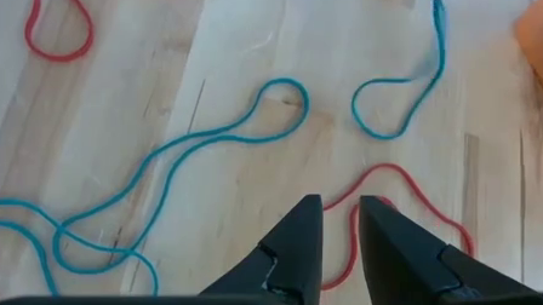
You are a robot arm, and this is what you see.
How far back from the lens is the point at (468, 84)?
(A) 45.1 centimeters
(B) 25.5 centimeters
B

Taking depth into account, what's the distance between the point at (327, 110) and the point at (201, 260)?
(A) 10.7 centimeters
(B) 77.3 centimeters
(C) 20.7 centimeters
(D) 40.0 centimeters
A

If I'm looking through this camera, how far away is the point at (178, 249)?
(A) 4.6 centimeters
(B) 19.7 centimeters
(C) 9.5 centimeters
B

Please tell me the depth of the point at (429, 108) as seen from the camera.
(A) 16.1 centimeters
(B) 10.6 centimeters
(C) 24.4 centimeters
C

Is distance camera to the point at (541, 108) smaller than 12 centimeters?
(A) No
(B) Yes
A

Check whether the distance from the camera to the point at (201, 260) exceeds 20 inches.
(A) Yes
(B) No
B

